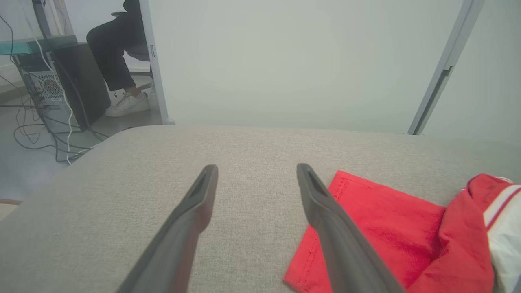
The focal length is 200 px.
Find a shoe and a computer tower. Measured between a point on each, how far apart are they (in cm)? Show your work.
Shoe: pixel (131, 104), depth ≈ 146.4 cm
Computer tower: pixel (71, 60), depth ≈ 107.1 cm
Offset in the image plane ≈ 18.8 cm
Depth offset = 146.4 − 107.1 = 39.3 cm
Straight-line distance = √(offset in the image plane² + depth offset²) = √(18.8² + 39.3²) = 43.6 cm
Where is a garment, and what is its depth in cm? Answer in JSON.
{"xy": [118, 35], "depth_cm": 122.8}
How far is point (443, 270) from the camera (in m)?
0.168
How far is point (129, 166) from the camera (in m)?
0.312
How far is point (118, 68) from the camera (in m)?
1.300
